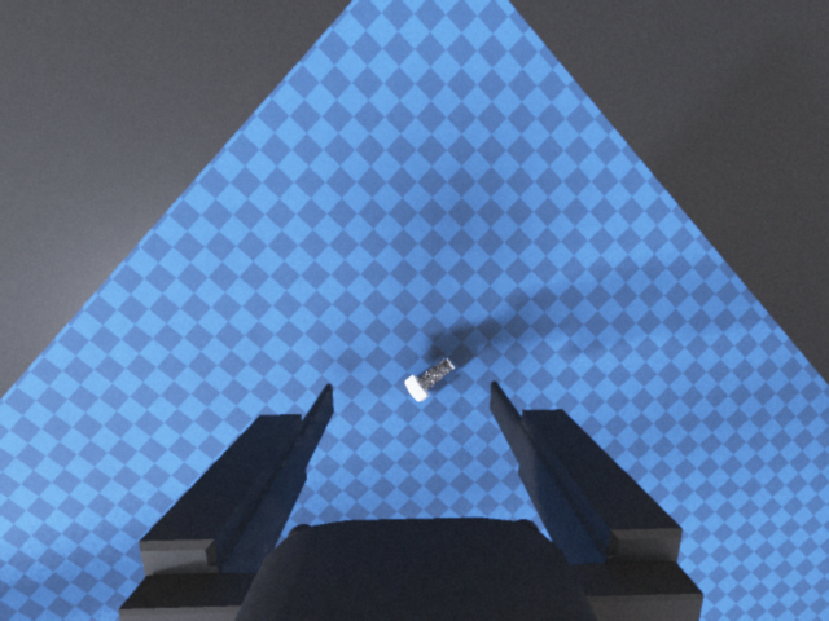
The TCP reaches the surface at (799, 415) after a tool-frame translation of 0.237 m right, 0.034 m down and 0.041 m forward.
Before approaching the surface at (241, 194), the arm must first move 0.084 m left and 0.091 m up.
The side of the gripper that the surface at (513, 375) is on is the right.
